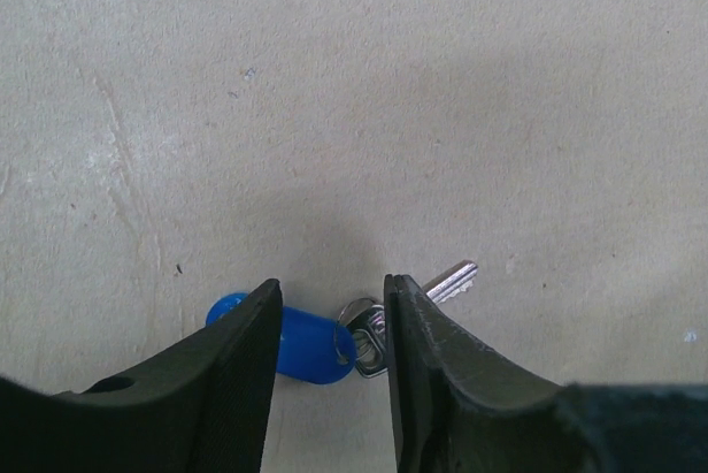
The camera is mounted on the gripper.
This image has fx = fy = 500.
Query: How far is the keys at (360, 326) from the end of the gripper fingers?
Options: 2.2 centimetres | 3.2 centimetres
Result: 2.2 centimetres
